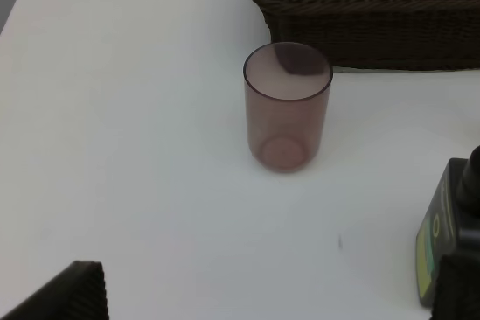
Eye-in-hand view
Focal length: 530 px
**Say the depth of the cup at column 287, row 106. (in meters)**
The cup at column 287, row 106 sits about 0.395m away.

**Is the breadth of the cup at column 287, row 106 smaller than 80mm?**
yes

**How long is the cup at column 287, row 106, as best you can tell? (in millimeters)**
I make the cup at column 287, row 106 about 112mm.

